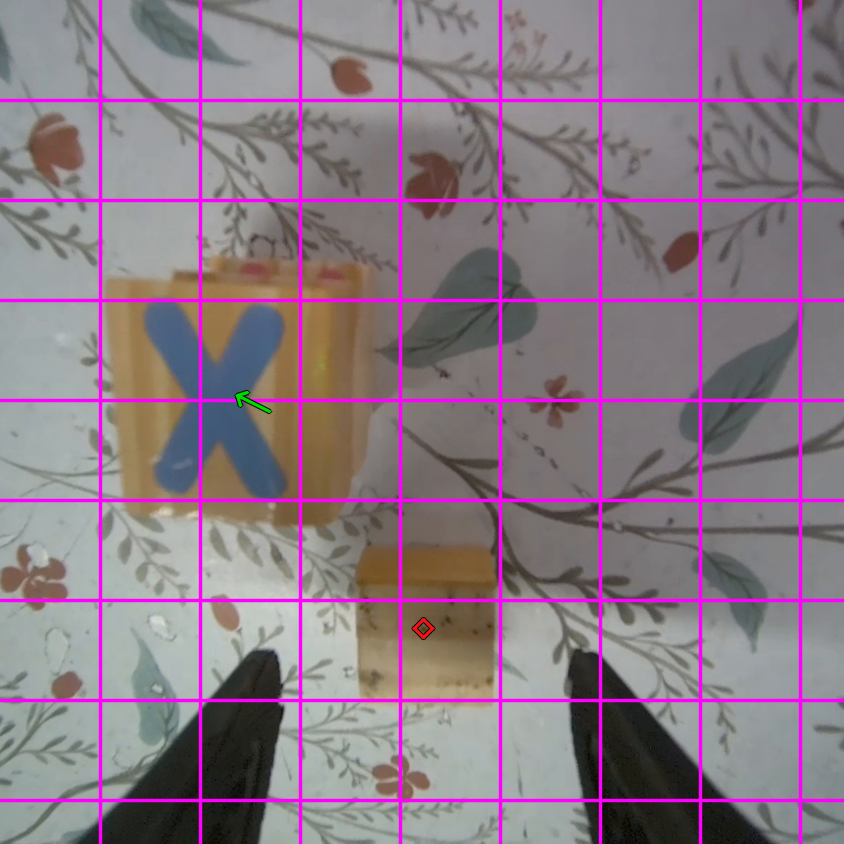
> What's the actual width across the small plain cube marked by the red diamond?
29 mm.
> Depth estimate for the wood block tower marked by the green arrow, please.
61 mm.
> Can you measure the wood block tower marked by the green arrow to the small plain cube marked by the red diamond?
64 mm.
